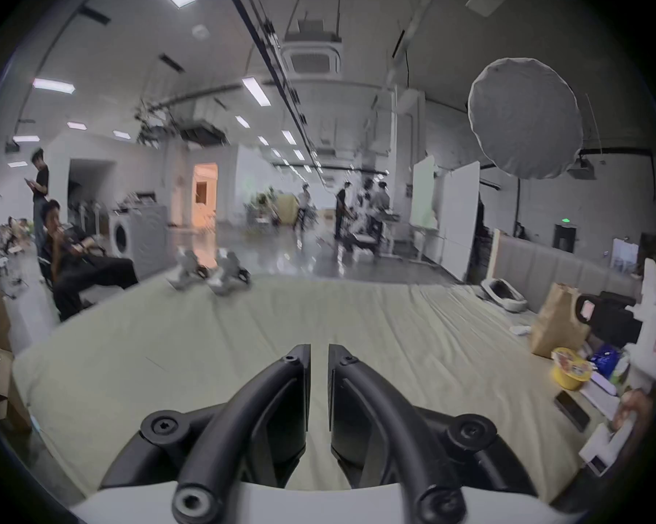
Query: Please determine whether pixel (212, 138) is closer to the camera than pixel (437, 268).
Result: No.
Query: i need the depth for pixel (210, 128)
(in m)
Result: Somewhere near 5.02 m.
Query: Figure out whether pixel (350, 338) or pixel (303, 143) is nearer the camera.
Result: Pretty sure it's pixel (350, 338).
Query: Work out how far pixel (453, 239) is from the camera's viewpoint. (in m)
Result: I'd say 3.05 m.
Query: Distance of pixel (221, 350) from the lens in m?
Result: I'd say 0.46 m.
